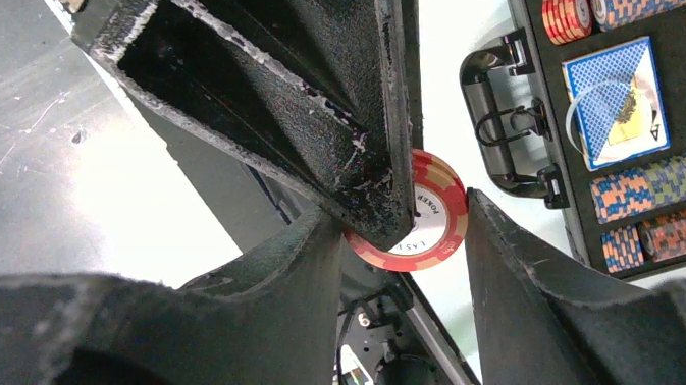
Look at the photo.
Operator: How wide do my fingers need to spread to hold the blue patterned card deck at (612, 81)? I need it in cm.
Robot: 6.8 cm
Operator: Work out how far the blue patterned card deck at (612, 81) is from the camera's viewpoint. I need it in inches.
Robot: 13.0 in
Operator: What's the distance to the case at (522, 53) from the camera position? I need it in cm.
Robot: 34.0 cm
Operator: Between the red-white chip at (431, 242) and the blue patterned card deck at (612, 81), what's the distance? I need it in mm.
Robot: 256 mm
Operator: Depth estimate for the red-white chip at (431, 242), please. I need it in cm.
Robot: 13.5 cm
